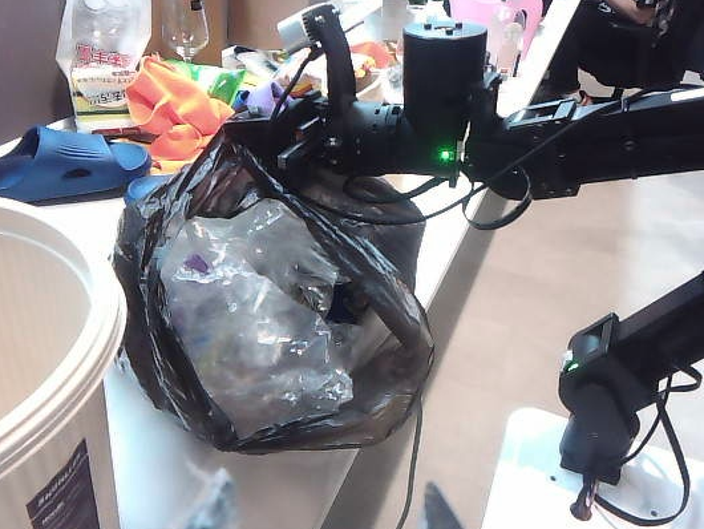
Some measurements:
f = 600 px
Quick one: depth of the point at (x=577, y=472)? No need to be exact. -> 57 centimeters
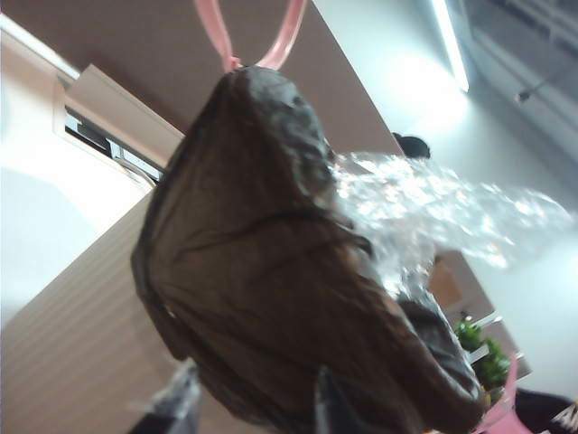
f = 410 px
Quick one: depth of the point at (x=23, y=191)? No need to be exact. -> 40 centimeters
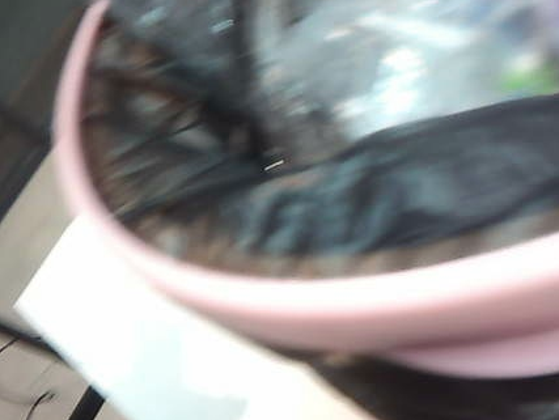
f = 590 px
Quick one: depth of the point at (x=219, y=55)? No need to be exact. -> 20 centimeters
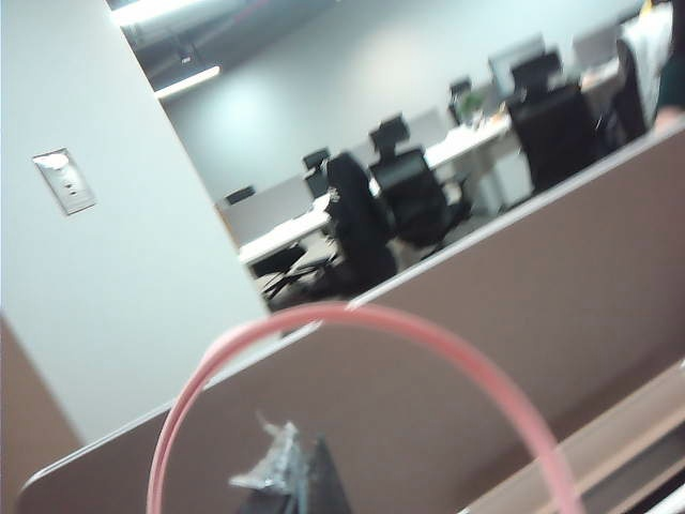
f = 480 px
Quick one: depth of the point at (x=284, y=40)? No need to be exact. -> 529 centimeters
